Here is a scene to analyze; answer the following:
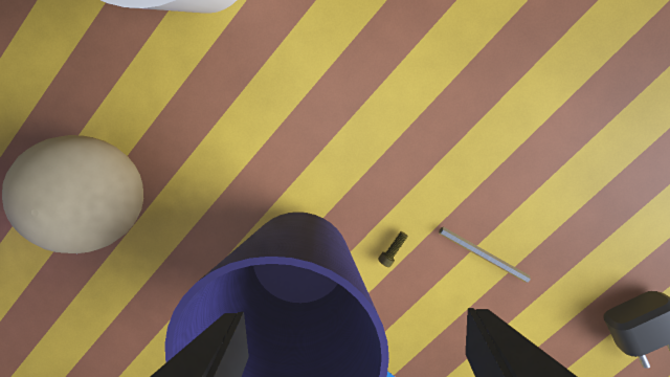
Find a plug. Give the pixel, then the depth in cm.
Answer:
(641, 325), 23.6 cm

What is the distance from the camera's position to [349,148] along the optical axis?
231mm

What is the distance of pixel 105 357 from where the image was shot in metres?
0.270

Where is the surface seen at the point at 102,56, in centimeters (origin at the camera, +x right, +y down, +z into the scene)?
(-13.0, -7.4, 21.9)

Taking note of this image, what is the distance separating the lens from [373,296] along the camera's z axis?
10.09 inches

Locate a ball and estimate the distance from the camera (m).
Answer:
(72, 194), 0.181 m

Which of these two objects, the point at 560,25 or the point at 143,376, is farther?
the point at 143,376

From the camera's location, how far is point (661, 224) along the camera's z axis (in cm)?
24.2

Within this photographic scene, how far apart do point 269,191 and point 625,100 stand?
0.211 m

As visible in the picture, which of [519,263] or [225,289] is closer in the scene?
[225,289]

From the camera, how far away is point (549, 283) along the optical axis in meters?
0.253

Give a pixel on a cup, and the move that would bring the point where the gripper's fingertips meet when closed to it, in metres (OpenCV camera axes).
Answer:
(290,304), offset (-0.035, 0.028, 0.125)

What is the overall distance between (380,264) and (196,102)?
14.8 centimetres

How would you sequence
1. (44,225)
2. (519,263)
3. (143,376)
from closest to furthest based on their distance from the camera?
(44,225)
(519,263)
(143,376)

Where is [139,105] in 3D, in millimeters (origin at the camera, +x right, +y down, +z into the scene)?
(-112, -48, 226)

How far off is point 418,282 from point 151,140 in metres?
0.186

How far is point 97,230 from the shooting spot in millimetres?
192

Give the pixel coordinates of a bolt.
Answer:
[393, 249]

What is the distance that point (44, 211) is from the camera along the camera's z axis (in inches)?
7.00

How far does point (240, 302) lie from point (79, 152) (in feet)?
0.368

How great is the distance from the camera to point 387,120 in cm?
22.7
